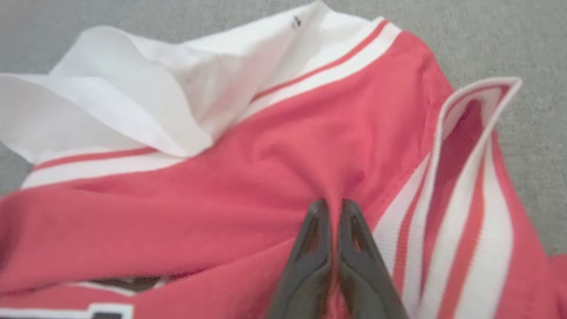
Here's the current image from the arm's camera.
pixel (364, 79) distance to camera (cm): 14.7
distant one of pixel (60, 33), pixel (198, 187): pixel (60, 33)
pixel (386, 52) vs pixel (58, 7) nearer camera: pixel (386, 52)
